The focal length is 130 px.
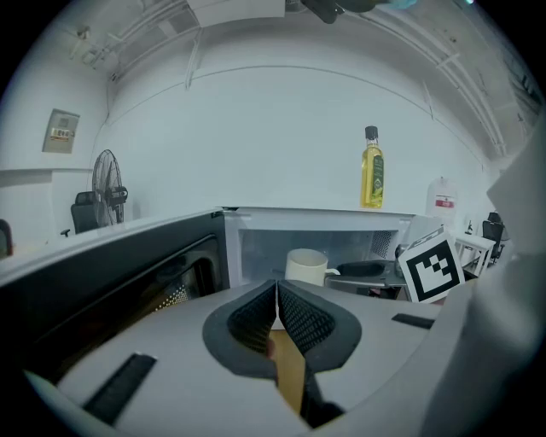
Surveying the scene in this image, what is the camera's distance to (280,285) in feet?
0.316

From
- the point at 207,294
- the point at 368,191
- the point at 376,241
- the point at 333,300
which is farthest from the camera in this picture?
the point at 368,191

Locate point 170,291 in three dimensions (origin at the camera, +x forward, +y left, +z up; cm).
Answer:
(7.6, 8.1, -5.8)

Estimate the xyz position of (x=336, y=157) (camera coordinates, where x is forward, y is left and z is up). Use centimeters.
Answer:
(42.6, -23.2, 22.3)

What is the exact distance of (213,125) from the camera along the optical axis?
1.437ft

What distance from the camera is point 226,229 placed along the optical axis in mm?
163

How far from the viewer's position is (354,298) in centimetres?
6.7

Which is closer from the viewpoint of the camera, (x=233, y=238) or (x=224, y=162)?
(x=233, y=238)

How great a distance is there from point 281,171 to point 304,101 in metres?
0.330

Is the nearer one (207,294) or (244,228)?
(207,294)

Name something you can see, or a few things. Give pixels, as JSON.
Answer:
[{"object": "cup", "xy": [306, 267]}]

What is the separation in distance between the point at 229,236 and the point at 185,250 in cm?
8.0

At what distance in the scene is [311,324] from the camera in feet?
0.211

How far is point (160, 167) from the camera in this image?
462mm

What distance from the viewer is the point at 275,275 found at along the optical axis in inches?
13.38

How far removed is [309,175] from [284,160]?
10.3cm

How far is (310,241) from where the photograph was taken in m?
0.459

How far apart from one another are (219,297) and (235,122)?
0.571 m
